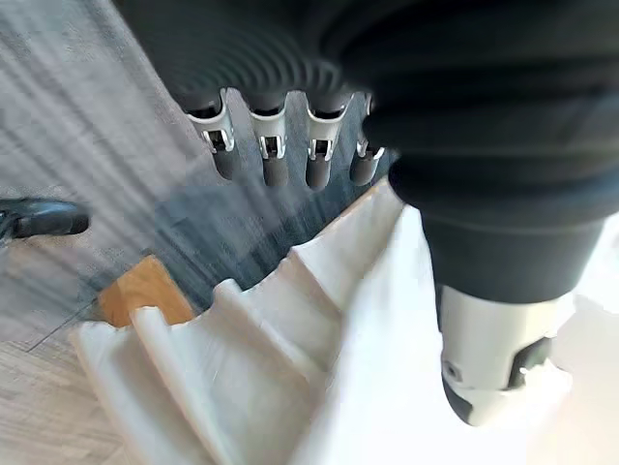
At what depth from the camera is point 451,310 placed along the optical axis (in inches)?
2.79

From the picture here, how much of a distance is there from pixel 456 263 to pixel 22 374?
2.771 ft

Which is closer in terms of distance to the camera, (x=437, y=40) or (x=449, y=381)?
(x=437, y=40)

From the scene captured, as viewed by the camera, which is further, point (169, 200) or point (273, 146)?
point (169, 200)

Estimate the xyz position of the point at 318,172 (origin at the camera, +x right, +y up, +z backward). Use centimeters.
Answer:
(0.2, 4.2, -16.4)

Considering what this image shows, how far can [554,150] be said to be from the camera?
49 mm

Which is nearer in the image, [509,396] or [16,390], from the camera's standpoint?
[509,396]

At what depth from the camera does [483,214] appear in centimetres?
5.4

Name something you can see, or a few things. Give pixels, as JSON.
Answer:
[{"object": "floor", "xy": [88, 117]}]

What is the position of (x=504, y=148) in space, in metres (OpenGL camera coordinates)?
(0.032, 0.017, -0.051)

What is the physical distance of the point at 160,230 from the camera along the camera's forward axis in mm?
612

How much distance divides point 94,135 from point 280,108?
506 millimetres

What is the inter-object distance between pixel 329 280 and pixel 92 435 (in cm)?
80.1

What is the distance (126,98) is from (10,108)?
0.15 metres

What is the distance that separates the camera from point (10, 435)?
0.63 metres

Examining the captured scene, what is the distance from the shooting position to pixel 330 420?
1.015 feet

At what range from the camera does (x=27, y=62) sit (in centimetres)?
40.5

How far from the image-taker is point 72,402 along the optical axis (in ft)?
2.24
